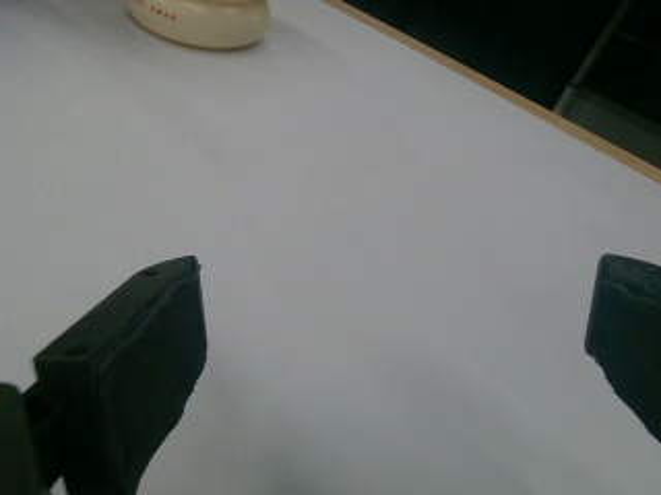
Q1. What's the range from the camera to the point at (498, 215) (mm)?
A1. 263 millimeters.

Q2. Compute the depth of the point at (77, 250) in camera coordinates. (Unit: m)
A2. 0.173 meters.

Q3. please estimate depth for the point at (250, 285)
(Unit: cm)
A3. 18.1 centimeters.

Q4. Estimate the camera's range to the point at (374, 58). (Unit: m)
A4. 0.402 meters.

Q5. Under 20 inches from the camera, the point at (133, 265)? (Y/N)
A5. Y.

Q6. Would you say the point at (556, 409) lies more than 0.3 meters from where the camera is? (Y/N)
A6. N.

